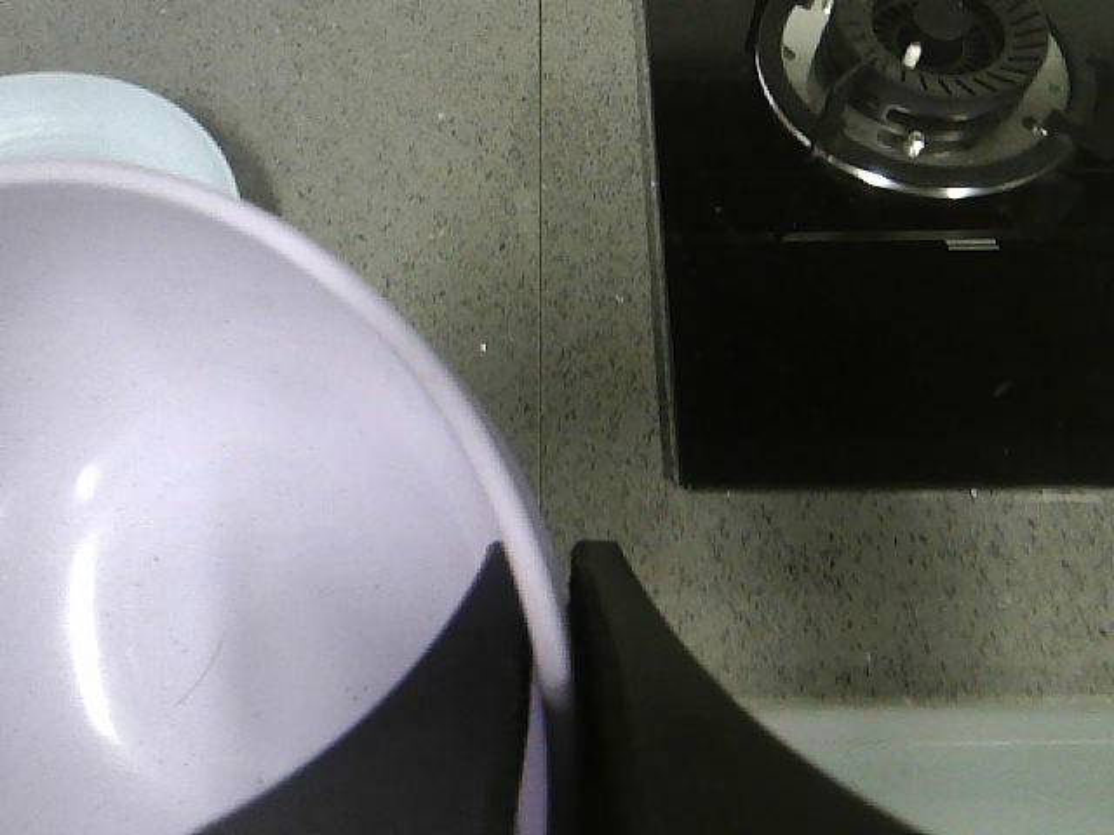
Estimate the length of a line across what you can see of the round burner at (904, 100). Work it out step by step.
Real span ≈ 16.8 cm
Endpoints: (766, 100), (1087, 100)
Span in the image = 1087 - 766 = 321 px
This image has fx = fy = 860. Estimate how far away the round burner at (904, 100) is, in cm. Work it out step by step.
Distance = focal length * real span / span in the image = 860 * 16.8 / 321 = 45.0 cm
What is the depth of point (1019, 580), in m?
0.353
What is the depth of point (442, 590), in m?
0.134
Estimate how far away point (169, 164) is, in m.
0.432
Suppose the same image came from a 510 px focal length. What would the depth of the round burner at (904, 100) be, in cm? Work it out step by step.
Distance = focal length * real span / span in the image = 510 * 16.8 / 321 = 26.7 cm
